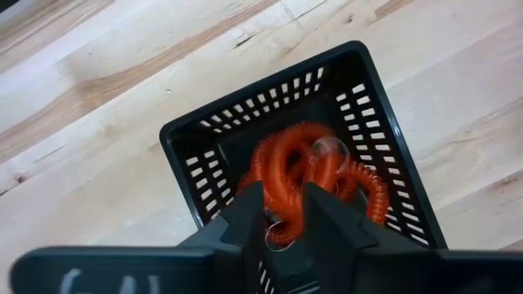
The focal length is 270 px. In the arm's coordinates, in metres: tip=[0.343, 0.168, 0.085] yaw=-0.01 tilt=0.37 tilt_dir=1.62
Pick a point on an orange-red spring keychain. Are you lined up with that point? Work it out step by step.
Orange-red spring keychain: pixel (329, 171)
Going straight down, the gripper lands at: (283, 185)
Error right in the picture ≈ 0.025 m
Error up in the picture ≈ 0.007 m
Picture right, in the arm's axes = (cos(yaw), sin(yaw)) = (cos(-0.01), sin(-0.01)) = (1.000, -0.010)
Picture up, in the arm's axes = (-sin(yaw), cos(yaw)) = (0.010, 1.000)
Move = error right * picture right + error up * picture up = 0.025 * (1.000, -0.010) + 0.007 * (0.010, 1.000) = (0.025, 0.007) m
Goal = tip + move = (0.343, 0.168) + (0.025, 0.007) = (0.368, 0.175) m
Length of the move = sqrt(0.025^2 + 0.007^2) = 0.026 m
Lined up (within 0.02 m)? 0.026 >= 0.02, so no
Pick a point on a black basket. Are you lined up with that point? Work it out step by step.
Black basket: pixel (328, 91)
Going straight down, the gripper lands at: (283, 185)
Error right in the picture ≈ 0.030 m
Error up in the picture ≈ 0.059 m
Picture right, in the arm's axes = (cos(yaw), sin(yaw)) = (cos(-0.01), sin(-0.01)) = (1.000, -0.010)
Picture up, in the arm's axes = (-sin(yaw), cos(yaw)) = (0.010, 1.000)
Move = error right * picture right + error up * picture up = 0.030 * (1.000, -0.010) + 0.059 * (0.010, 1.000) = (0.031, 0.059) m
Goal = tip + move = (0.343, 0.168) + (0.031, 0.059) = (0.374, 0.227) m
Length of the move = sqrt(0.031^2 + 0.059^2) = 0.067 m
Lined up (within 0.02 m)? 0.067 >= 0.02, so no
